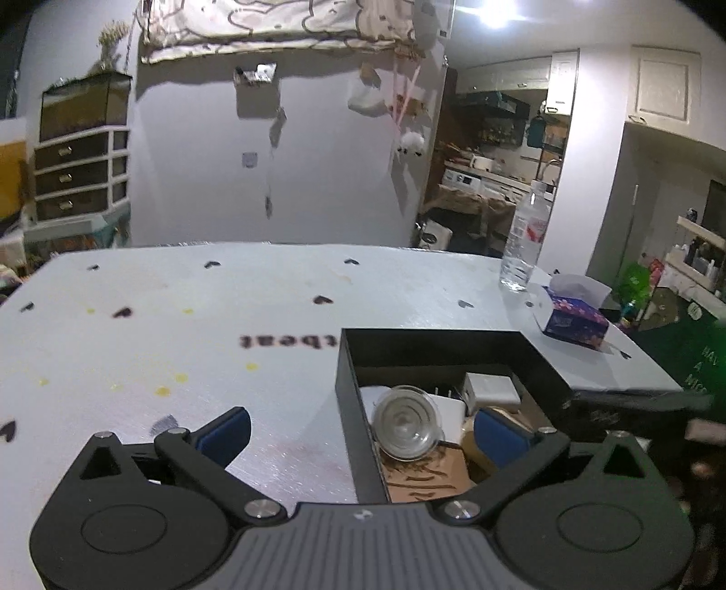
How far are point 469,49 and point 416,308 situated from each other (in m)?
2.897

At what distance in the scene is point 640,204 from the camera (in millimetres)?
1351

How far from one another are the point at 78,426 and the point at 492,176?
2832mm

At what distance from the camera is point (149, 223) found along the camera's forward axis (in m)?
1.042

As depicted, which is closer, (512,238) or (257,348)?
(257,348)

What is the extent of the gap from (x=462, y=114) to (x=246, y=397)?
361.8 centimetres

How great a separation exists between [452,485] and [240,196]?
1171mm

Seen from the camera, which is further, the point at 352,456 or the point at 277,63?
the point at 277,63

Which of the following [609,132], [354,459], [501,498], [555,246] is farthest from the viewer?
[555,246]

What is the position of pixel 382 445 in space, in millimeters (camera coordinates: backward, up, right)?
(-231, -81, 15)

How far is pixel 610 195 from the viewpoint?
1.322m

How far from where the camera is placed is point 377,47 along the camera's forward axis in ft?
2.817

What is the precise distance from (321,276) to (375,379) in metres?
0.278

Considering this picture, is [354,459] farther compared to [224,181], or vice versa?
[224,181]

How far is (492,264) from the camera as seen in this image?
0.750 metres

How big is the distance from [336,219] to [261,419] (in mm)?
1066

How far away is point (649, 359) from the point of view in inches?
18.65

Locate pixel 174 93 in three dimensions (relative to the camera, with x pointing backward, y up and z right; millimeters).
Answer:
(-816, 817, -643)

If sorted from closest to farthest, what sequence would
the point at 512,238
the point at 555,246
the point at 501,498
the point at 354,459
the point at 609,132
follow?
the point at 501,498 → the point at 354,459 → the point at 512,238 → the point at 609,132 → the point at 555,246

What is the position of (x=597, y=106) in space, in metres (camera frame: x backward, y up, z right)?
(-1.234, 1.262, 1.323)

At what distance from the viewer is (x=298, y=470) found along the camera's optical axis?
24.1 cm

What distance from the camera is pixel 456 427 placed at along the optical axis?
25.7 centimetres

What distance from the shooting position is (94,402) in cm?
24.6
